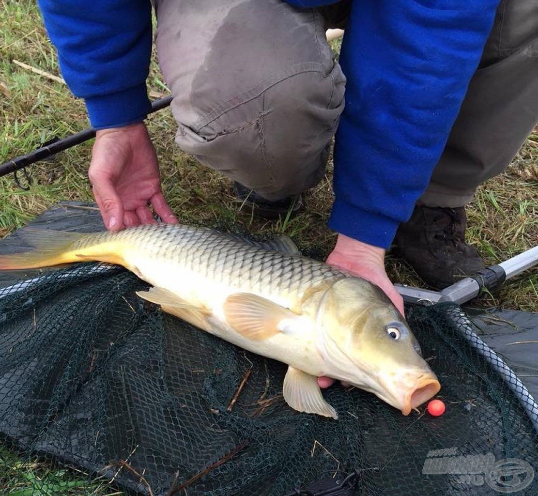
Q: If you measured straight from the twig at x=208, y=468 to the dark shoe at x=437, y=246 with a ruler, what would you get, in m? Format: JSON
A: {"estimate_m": 0.60}
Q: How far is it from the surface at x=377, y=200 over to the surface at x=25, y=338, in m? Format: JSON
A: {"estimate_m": 0.49}
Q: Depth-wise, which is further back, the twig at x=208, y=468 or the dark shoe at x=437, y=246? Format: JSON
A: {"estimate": "dark shoe"}
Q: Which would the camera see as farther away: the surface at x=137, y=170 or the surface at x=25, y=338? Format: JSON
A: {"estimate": "surface at x=137, y=170"}
